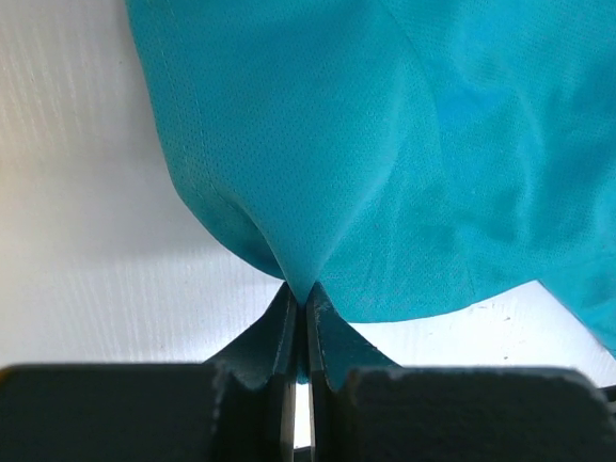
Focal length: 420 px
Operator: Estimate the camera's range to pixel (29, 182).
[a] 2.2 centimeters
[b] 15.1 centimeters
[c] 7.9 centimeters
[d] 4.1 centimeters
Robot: b
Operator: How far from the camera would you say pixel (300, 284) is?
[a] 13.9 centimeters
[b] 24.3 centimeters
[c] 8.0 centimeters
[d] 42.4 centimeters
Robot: a
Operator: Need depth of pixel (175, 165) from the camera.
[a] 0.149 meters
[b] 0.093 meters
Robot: a
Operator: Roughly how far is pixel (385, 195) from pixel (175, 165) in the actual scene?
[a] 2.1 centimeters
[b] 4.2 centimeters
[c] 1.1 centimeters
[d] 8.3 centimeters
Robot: d
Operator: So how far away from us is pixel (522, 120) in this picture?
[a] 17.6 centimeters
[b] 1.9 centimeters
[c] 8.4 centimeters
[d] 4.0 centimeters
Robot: a
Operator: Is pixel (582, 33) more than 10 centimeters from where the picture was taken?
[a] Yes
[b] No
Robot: a
